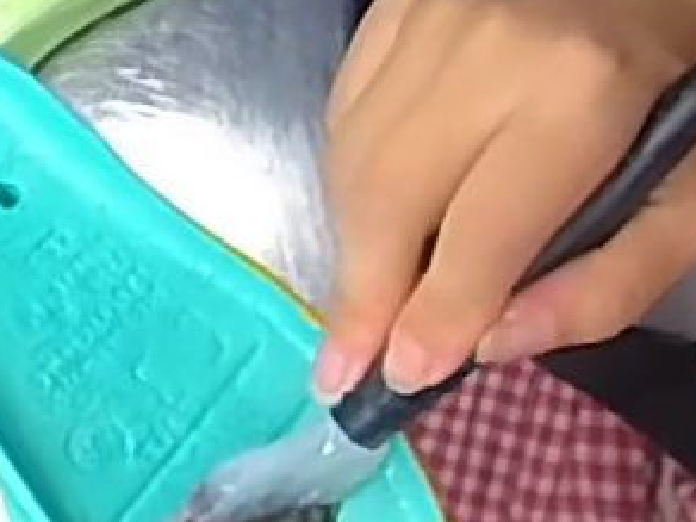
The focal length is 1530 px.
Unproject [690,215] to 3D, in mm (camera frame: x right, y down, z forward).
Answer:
(69, -9, 306)

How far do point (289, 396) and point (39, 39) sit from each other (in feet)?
0.957

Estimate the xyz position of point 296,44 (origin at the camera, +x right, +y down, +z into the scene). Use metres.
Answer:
(-0.021, -0.087, 0.608)

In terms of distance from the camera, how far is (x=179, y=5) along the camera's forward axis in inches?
24.05

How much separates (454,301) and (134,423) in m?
0.089

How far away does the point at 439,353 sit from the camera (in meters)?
0.301

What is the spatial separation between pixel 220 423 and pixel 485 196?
0.317 ft

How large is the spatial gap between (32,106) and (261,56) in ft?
0.863

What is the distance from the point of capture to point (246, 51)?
1.991 feet

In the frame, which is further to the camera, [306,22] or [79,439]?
[306,22]

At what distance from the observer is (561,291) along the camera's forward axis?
0.985ft

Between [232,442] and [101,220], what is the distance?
0.192ft

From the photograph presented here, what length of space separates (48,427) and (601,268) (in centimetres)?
12.4

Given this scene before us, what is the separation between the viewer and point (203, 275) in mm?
351

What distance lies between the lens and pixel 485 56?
0.285m

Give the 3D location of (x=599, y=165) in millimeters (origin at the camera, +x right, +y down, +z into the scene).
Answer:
(47, -18, 285)

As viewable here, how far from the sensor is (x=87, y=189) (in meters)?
0.349

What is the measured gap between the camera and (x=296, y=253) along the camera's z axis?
590mm

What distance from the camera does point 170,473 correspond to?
34.0 cm
